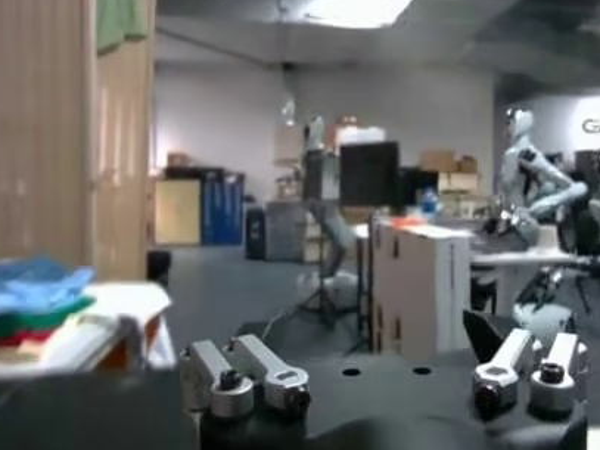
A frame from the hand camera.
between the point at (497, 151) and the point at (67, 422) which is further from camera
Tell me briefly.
Looks like the point at (497, 151).
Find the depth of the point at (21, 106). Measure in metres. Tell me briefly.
It's about 2.07 meters away.
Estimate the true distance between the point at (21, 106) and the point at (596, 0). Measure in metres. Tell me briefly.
~6.49 meters
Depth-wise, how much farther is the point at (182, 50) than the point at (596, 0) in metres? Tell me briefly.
Estimated 1.77 meters.
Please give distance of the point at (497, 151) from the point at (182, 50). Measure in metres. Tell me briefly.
Estimated: 5.01 meters.
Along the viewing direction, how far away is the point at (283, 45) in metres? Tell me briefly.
It's roughly 6.87 meters from the lens.
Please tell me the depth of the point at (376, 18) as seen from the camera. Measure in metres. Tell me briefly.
The depth is 6.02 meters.
